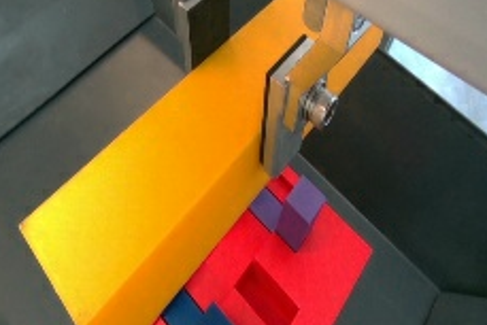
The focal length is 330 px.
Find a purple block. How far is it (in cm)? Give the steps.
Location: (305, 202)
Opposite edges: (283, 205), (313, 221)
Size in pixels = √((313 − 283)² + (221 − 205)²) = 34 px
Actual size ≈ 3.2 cm
Distance from the camera = focal length × actual size ÷ size in pixels = 330 × 3.2 ÷ 34 = 31.1 cm
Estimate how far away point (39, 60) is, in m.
0.481
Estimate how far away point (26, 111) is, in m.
0.476
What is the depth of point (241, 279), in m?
0.372
